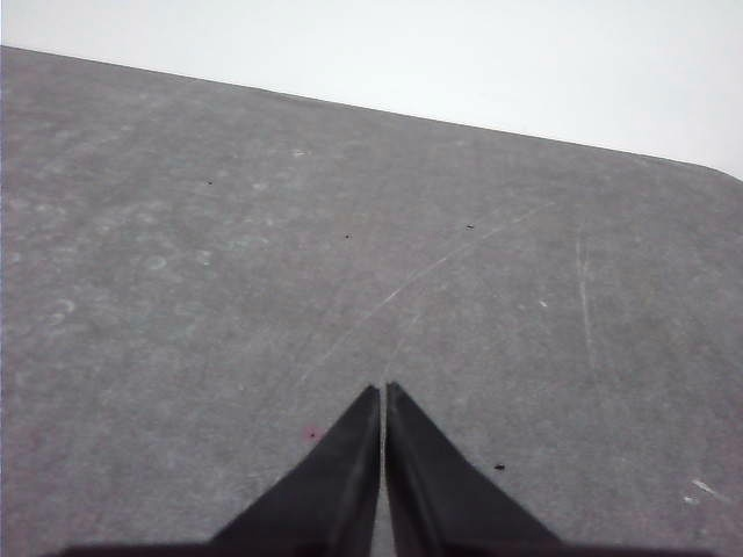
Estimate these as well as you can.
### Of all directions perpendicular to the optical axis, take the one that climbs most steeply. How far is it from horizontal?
56 deg

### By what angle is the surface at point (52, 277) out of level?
0 deg

